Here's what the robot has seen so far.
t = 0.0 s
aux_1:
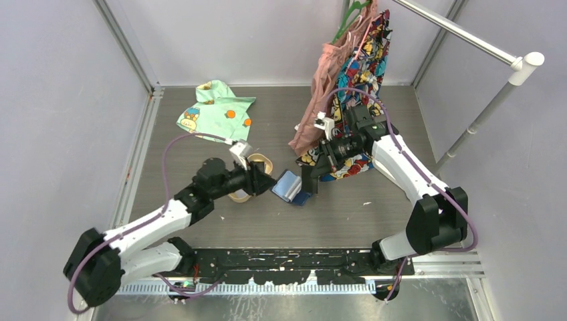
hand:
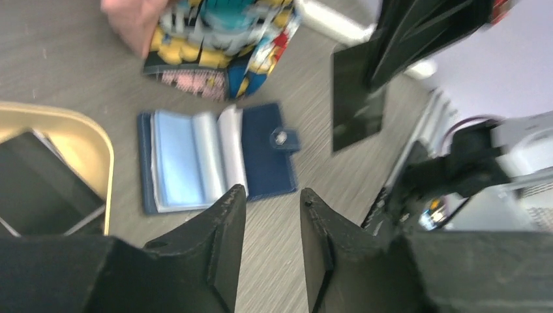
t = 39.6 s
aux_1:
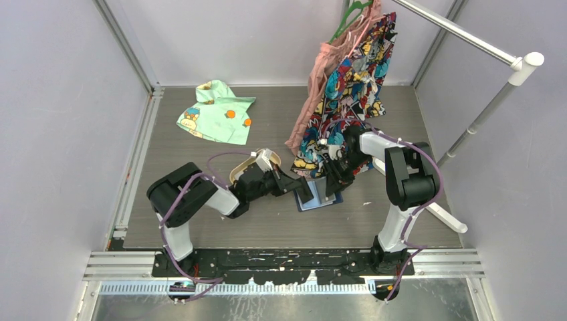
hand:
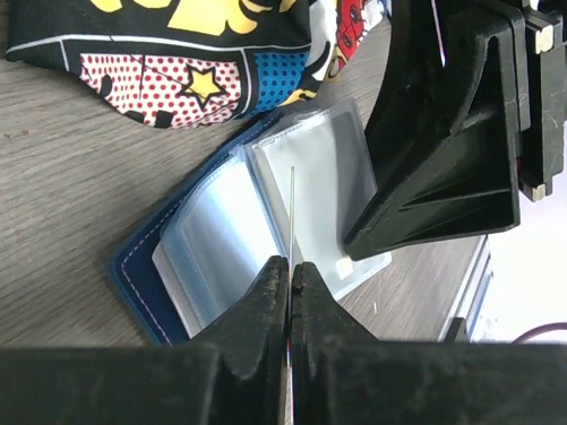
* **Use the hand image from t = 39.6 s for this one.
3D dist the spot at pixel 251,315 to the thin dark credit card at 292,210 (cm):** 12.1
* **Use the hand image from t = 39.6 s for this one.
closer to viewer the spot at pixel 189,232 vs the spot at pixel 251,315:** spot at pixel 251,315
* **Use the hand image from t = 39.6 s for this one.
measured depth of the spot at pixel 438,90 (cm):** 19.7
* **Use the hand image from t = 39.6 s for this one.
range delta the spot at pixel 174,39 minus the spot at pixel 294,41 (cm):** -2.8
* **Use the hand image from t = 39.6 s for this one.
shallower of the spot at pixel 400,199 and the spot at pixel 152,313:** spot at pixel 152,313
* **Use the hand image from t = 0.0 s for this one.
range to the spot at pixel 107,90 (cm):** 27.7
